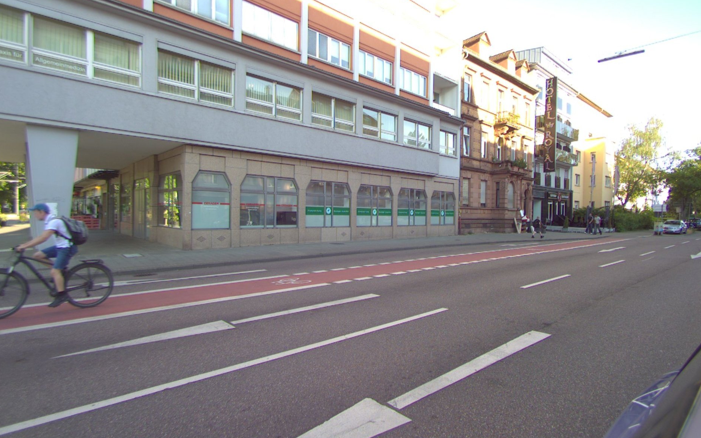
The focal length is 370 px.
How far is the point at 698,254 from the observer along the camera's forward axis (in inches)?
609

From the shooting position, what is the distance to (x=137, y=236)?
19.4 metres

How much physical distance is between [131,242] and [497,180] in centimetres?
2632

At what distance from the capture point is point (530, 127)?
3502 cm

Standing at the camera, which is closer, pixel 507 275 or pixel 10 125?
pixel 507 275

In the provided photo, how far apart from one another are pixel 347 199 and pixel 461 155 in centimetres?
1131

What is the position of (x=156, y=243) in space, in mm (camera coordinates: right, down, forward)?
(-8502, 1017, 16136)

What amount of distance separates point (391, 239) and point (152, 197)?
12155 millimetres

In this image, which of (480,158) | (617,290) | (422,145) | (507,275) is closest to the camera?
(617,290)

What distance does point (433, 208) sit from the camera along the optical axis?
25.1 meters

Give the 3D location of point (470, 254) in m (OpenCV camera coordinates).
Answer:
(4.84, 1.38, 15.12)

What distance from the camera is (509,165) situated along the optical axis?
2964 centimetres

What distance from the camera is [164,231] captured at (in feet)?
53.4

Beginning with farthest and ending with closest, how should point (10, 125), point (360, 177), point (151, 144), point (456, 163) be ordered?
point (456, 163) > point (360, 177) > point (151, 144) > point (10, 125)

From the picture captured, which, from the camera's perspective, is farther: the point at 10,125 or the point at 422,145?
the point at 422,145

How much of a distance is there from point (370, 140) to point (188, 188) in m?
9.98

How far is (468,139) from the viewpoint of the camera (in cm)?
2849

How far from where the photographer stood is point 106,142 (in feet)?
47.0

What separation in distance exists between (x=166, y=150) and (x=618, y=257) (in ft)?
62.0

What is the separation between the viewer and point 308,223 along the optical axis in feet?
59.9

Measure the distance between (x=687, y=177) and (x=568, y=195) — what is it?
12.4 m

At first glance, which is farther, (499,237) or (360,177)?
(499,237)

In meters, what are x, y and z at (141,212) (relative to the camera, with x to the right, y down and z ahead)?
(-10.71, -0.32, 18.85)
